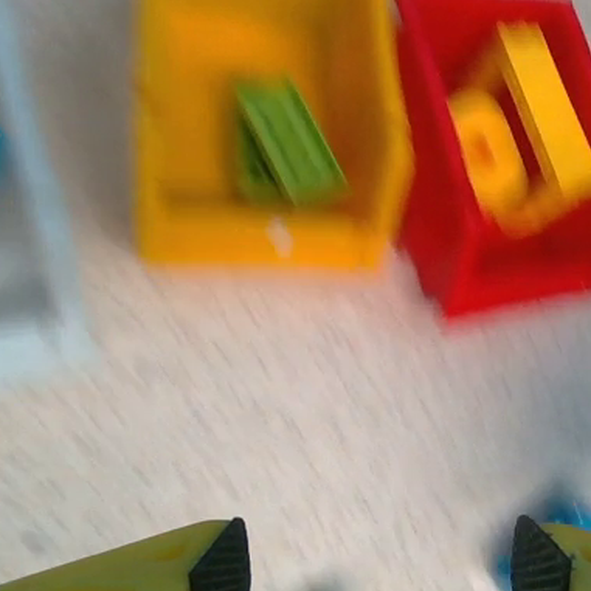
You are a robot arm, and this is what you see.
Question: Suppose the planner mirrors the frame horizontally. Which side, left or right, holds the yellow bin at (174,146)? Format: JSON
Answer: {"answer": "right"}

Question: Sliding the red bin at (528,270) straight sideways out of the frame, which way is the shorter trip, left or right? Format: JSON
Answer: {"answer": "right"}

